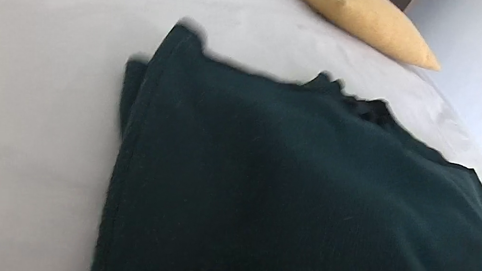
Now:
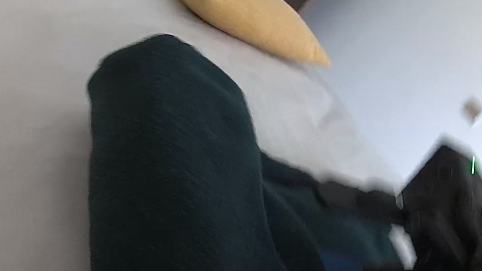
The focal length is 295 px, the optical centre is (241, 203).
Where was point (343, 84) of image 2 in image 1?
[443, 90]
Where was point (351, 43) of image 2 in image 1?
[449, 49]
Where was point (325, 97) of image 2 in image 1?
[438, 99]
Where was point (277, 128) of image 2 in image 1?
[411, 119]
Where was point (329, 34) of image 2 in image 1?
[430, 39]
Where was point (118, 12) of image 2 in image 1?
[267, 5]
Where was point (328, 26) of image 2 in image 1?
[427, 32]
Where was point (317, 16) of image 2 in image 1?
[417, 21]
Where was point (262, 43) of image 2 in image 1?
[383, 45]
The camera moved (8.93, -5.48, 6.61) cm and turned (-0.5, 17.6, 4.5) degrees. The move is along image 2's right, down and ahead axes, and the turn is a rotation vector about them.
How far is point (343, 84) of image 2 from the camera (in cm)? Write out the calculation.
In image 1: (443, 90)
Lens distortion: too large to triangulate
Estimated depth ≈ 186.6 cm
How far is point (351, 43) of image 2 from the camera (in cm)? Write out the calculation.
In image 1: (449, 49)
Lens distortion: too large to triangulate
Estimated depth ≈ 183.5 cm
